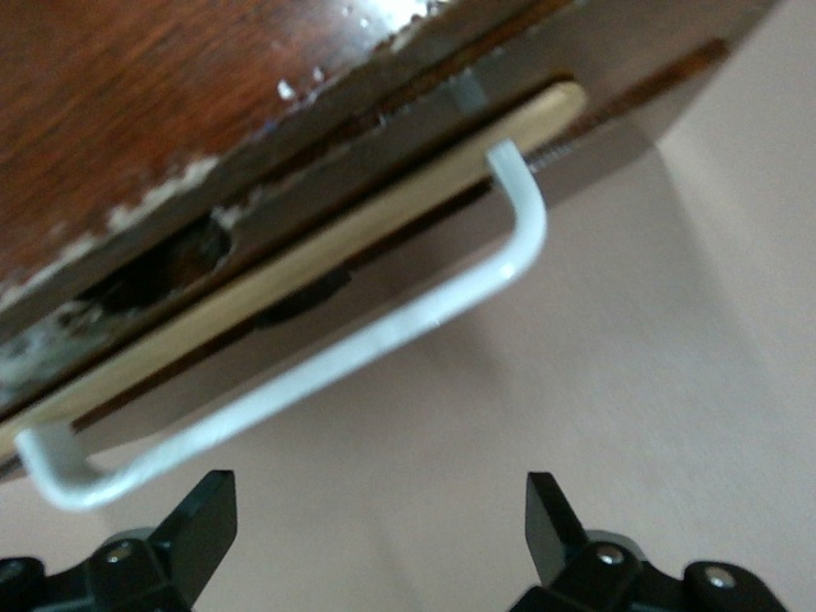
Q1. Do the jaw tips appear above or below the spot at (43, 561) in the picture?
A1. above

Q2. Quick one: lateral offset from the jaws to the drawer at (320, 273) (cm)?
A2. left by 1.8 centimeters

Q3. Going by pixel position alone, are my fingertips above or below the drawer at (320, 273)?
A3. below

